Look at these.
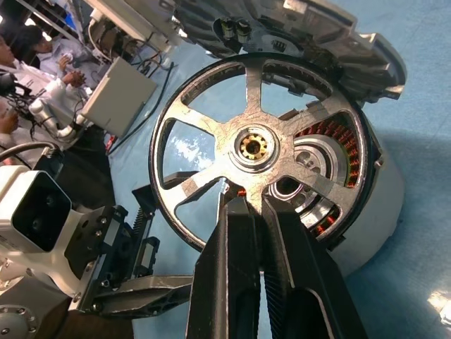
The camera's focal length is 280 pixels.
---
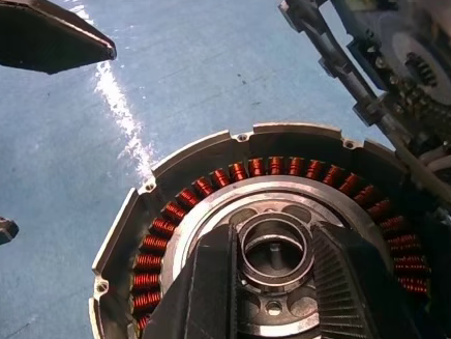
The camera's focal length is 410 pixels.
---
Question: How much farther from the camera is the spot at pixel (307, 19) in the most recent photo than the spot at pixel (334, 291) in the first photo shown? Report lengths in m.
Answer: 0.031 metres

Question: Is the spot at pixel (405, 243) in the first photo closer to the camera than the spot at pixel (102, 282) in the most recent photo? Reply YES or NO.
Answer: NO

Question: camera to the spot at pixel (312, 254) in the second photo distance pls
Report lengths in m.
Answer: 0.096 metres

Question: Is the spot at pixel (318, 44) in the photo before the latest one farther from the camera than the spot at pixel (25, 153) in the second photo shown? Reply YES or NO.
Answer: NO

